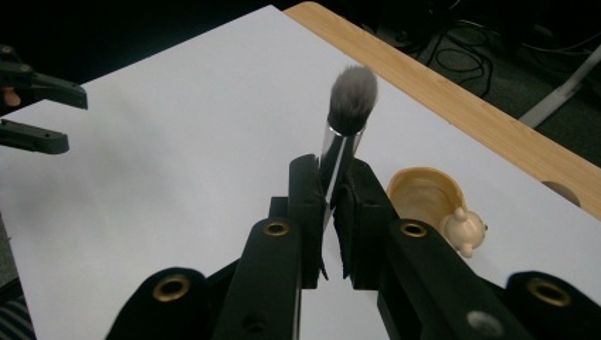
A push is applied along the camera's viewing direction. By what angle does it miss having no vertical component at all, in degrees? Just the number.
56

